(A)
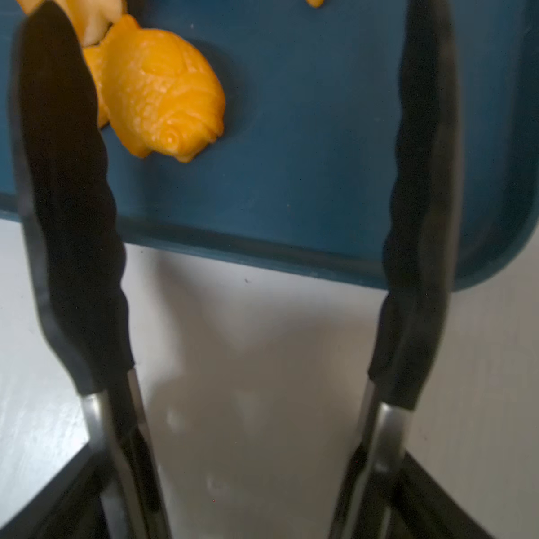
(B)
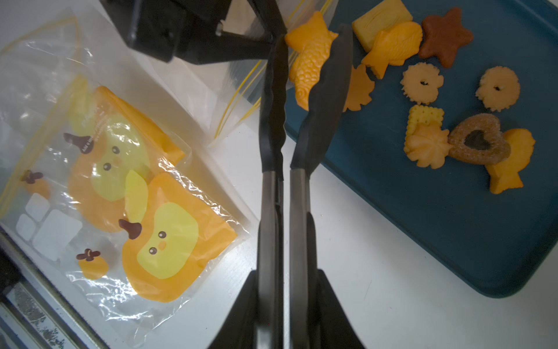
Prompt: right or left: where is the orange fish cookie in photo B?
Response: Right.

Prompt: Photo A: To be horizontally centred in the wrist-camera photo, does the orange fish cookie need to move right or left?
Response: Right.

